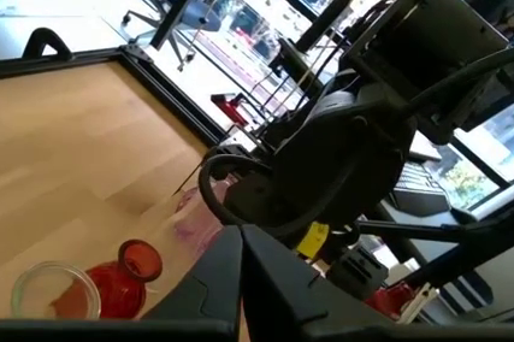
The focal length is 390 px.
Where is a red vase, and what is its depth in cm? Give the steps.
Location: (120, 276)
Endpoints: (111, 261), (144, 303)
Size in the image = √((144 − 111)² + (303 − 261)²) = 53 px
True size ≈ 4.5 cm
Distance = focal length × true size / size in the image = 390 × 4.5 / 53 = 33.1 cm
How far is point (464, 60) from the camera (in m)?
0.240
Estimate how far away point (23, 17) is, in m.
2.280
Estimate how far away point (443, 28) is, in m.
0.241
